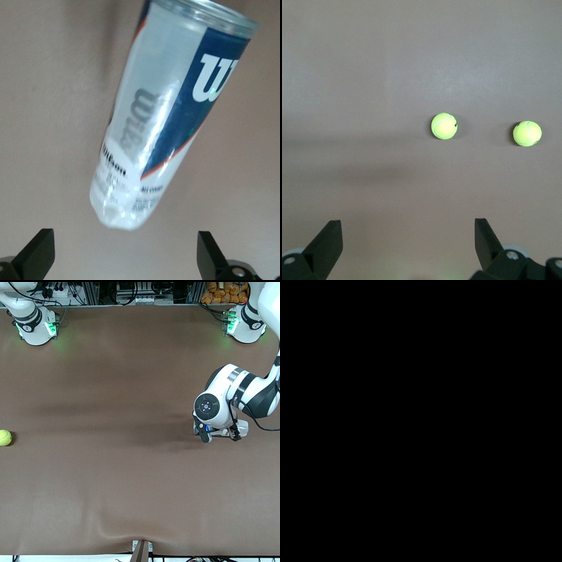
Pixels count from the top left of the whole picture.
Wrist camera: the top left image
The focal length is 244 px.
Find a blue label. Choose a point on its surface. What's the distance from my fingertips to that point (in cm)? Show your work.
Where the fingertips would meet: at (126, 245), depth ~ 16.4 cm
Blue label: at (173, 113), depth ~ 16.5 cm
Ahead = object depth - fingertip depth = 16.5 - 16.4 = 0.1 cm
Right of the fingertips ~ 3.2 cm
Down from the fingertips ~ -8.9 cm
Straight-line distance = sqrt(ahead**2 + right**2 + down**2) = sqrt(0.1**2 + 3.2**2 + (-8.9)**2) = 9.5 cm
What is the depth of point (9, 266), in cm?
10.8
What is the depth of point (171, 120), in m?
0.167
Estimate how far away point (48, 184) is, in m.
0.304
